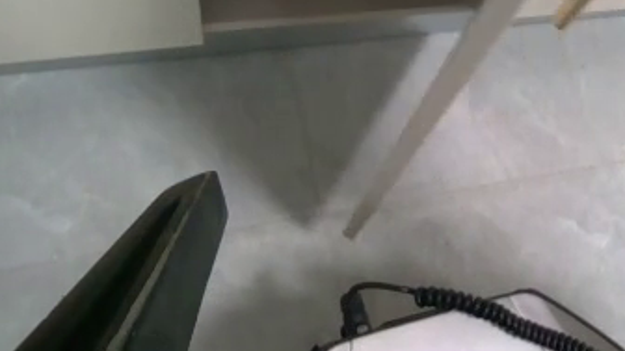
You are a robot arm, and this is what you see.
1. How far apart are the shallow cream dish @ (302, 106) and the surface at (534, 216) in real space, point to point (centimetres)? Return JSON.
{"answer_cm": null}
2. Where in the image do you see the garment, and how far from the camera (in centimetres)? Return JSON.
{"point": null, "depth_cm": null}
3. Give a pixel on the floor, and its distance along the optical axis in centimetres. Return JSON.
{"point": [58, 169], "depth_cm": 85.6}
